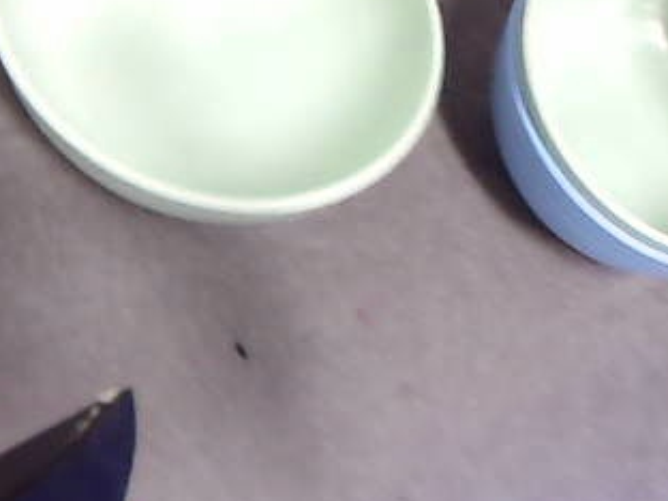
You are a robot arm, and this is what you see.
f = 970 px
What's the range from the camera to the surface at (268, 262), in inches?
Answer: 13.2 in
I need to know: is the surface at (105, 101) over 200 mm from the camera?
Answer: yes
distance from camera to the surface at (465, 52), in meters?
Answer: 0.391 m
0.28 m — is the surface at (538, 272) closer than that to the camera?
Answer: no
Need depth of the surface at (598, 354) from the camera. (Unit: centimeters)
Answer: 36.0 cm
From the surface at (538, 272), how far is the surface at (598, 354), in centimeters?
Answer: 3.8 cm
